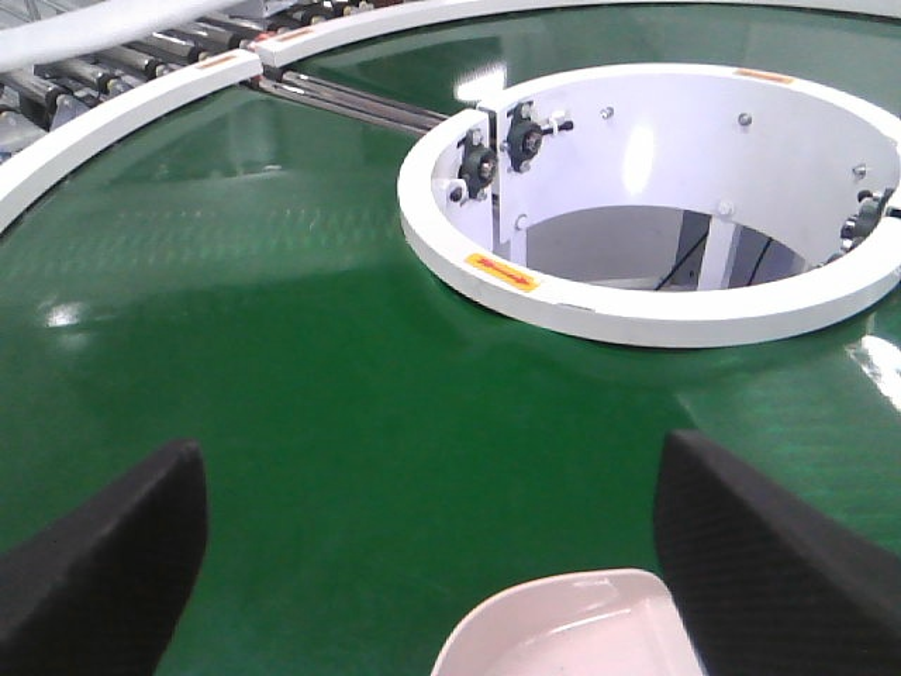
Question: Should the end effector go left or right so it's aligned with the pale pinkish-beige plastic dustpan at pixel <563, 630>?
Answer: right

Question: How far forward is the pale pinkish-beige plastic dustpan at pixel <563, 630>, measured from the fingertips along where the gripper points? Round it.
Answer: approx. 9 inches

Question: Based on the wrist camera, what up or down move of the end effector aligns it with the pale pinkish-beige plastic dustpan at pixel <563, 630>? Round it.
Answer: 10 inches down

